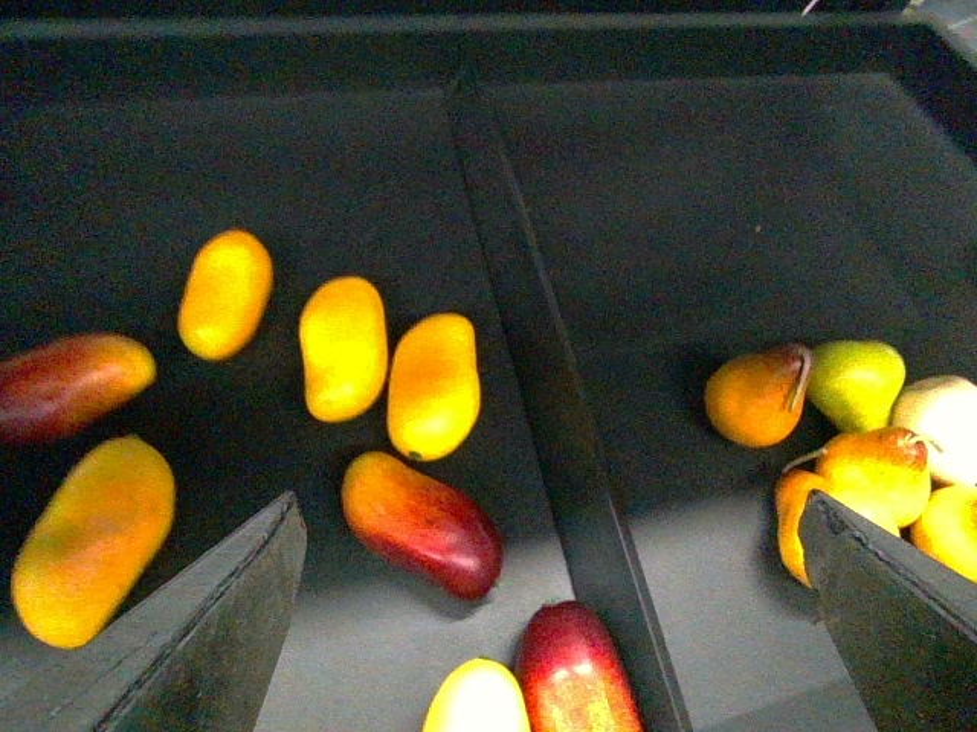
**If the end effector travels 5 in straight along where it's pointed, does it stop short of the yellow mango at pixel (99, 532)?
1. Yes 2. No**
1

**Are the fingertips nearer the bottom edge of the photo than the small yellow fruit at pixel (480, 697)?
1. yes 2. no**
2

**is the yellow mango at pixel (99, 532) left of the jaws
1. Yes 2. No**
1

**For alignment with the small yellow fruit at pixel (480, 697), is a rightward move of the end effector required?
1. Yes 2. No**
2

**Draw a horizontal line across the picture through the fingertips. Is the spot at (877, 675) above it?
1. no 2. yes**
1

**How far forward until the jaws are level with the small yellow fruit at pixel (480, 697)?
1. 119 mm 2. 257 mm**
1

